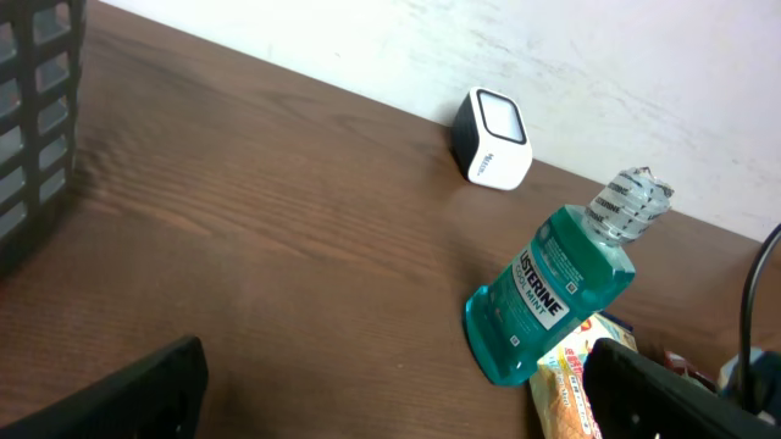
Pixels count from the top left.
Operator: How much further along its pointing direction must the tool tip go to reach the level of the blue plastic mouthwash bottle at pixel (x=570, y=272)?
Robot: Approximately 0.133 m.
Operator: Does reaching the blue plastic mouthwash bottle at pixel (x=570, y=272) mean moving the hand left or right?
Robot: The blue plastic mouthwash bottle at pixel (x=570, y=272)? right.
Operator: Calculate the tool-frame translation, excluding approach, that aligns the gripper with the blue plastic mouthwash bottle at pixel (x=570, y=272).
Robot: Move 0.109 m right and 0.063 m down.
